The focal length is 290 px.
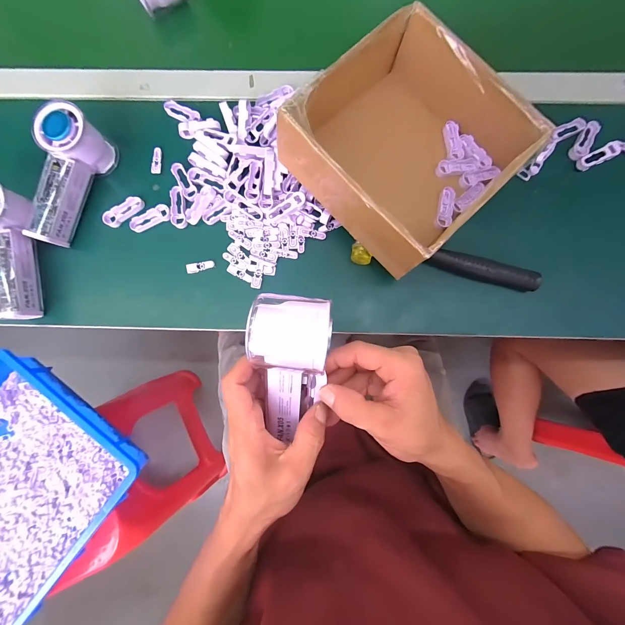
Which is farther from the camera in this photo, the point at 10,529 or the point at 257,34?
the point at 257,34

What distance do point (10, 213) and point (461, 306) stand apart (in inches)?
20.67

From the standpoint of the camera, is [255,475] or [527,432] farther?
[527,432]

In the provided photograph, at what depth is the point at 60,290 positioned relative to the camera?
35.9 cm

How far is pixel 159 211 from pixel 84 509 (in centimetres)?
58.3

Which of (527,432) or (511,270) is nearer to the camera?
(511,270)

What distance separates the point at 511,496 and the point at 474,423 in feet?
2.61

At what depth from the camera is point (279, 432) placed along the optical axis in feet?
0.87

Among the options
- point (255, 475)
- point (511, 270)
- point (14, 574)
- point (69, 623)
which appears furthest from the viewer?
point (69, 623)

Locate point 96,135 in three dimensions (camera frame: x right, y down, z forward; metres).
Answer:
(-0.253, -0.207, 0.335)

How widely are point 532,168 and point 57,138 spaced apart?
545mm

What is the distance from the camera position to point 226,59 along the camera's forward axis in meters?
0.98

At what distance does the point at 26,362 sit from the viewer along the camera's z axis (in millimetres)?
560

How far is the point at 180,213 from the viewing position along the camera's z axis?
0.36 metres

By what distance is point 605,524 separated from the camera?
4.360 ft

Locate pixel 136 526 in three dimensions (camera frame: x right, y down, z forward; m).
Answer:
(-0.368, 0.448, 0.601)

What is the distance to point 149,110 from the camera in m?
0.37

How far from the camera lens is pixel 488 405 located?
0.91 meters

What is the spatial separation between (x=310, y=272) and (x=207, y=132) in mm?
218

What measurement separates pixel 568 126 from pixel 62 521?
1.03 meters

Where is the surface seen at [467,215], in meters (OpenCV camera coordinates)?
(0.144, -0.090, 0.267)

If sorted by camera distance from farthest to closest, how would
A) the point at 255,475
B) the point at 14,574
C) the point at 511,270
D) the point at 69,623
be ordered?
the point at 69,623 > the point at 14,574 > the point at 511,270 > the point at 255,475

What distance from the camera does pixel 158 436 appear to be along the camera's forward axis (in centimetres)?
104.5
